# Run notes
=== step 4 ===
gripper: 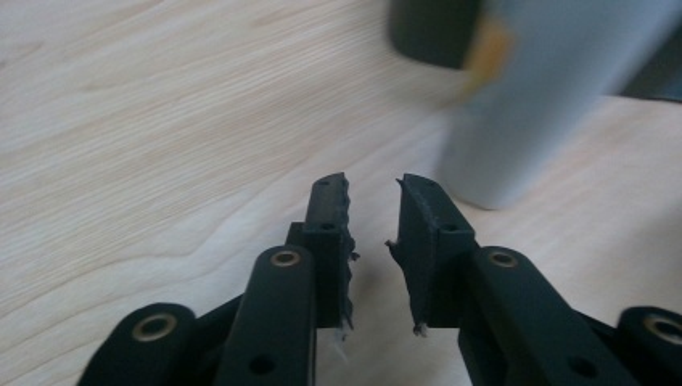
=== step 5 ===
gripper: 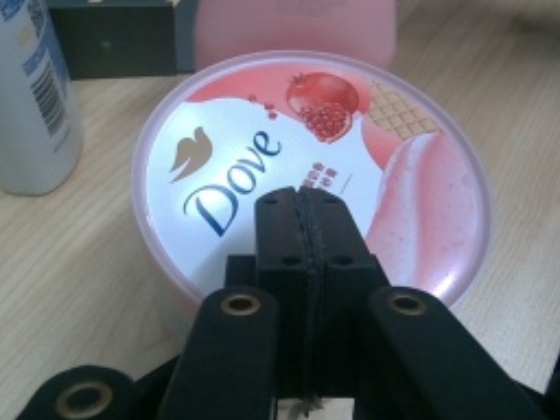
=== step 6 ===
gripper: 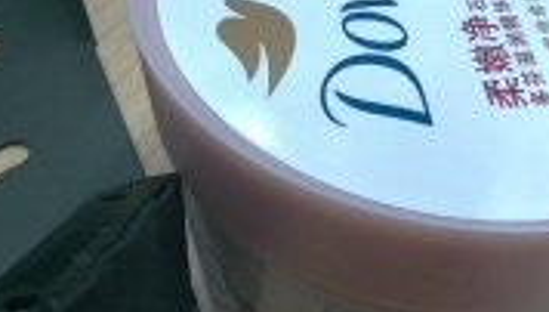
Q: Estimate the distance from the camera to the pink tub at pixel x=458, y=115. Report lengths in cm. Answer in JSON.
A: {"result_cm": 8.3}
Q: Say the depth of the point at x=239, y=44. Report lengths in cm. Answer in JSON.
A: {"result_cm": 9.3}
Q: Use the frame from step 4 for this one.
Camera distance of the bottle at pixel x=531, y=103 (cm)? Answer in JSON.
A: {"result_cm": 8.4}
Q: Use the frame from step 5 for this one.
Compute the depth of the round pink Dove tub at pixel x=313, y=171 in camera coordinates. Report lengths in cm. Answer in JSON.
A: {"result_cm": 11.2}
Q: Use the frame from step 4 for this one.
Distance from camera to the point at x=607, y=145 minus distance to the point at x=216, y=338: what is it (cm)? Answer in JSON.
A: {"result_cm": 7.3}
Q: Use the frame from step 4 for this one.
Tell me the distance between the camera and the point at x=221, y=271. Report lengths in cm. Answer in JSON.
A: {"result_cm": 12.5}
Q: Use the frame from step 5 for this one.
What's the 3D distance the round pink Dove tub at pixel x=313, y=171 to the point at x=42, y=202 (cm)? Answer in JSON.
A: {"result_cm": 13.2}
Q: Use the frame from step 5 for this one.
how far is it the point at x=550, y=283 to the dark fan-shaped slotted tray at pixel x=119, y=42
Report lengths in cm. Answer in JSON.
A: {"result_cm": 21.7}
